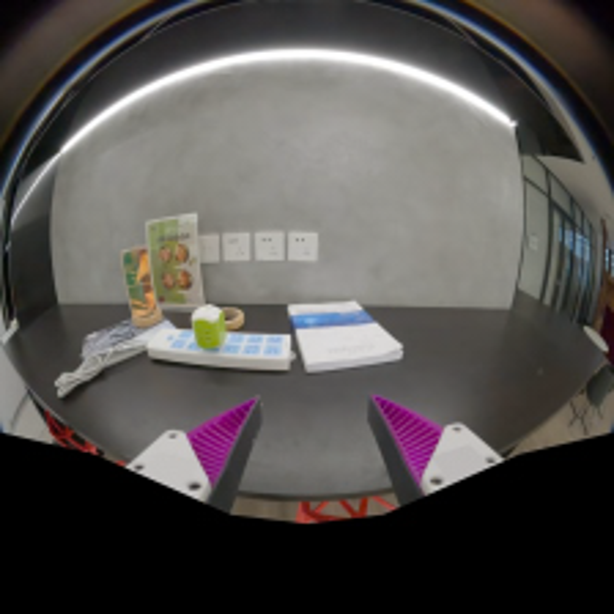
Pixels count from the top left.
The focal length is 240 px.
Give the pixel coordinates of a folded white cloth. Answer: I don't see a folded white cloth.
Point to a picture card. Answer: column 168, row 269
